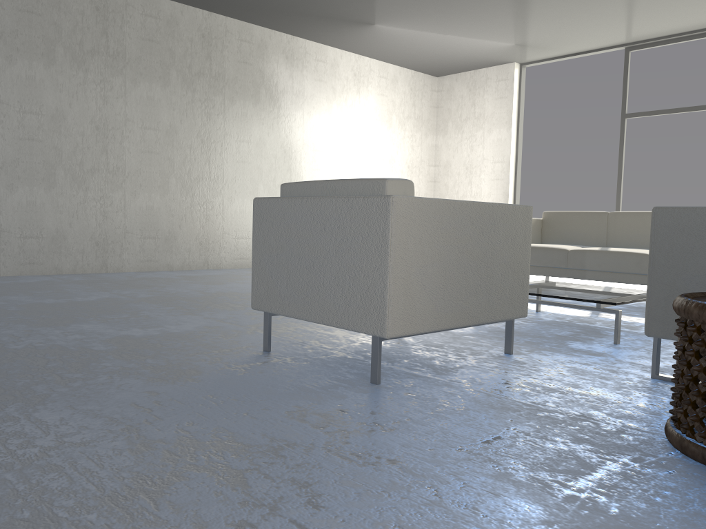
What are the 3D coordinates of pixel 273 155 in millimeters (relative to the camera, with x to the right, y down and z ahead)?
(-849, -1166, 6522)

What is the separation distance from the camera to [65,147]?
5097 millimetres

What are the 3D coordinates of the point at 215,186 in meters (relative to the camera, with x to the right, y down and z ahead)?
(-1.37, -0.78, 6.08)

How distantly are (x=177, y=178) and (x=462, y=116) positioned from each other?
12.9 ft

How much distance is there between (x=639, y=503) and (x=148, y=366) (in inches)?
60.6

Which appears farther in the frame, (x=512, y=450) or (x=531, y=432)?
(x=531, y=432)

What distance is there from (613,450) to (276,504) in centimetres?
80

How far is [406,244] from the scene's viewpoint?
6.19 ft

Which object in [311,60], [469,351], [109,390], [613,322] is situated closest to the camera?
[109,390]

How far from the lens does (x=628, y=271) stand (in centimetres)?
408

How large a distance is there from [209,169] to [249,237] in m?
0.81

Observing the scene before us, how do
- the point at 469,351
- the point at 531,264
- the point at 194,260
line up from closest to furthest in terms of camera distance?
the point at 469,351 < the point at 531,264 < the point at 194,260

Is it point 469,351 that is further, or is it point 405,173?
point 405,173

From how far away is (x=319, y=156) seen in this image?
22.8 ft

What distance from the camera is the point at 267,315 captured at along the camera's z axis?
2.34 metres

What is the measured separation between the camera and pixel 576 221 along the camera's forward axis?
4.98m

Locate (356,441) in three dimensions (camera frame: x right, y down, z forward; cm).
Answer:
(1, 41, 142)

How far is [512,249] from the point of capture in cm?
229

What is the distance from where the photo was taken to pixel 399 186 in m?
1.98

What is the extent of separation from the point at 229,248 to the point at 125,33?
2188mm

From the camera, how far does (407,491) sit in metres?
1.16

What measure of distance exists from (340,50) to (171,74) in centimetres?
218

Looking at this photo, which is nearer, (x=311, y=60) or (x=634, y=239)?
(x=634, y=239)
